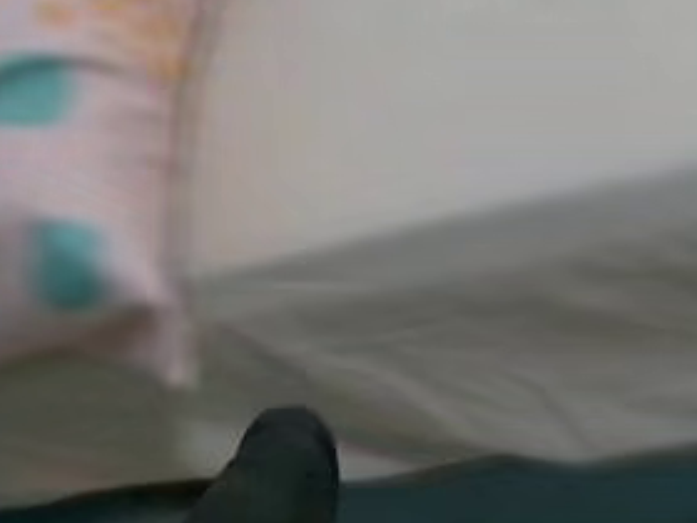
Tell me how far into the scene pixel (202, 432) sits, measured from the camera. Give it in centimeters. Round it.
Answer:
61
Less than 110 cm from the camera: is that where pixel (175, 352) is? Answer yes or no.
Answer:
yes
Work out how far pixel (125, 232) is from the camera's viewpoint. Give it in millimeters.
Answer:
452
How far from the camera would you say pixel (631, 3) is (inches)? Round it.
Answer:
22
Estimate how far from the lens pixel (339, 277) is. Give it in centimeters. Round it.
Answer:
53
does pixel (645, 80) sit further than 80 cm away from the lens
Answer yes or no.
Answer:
no
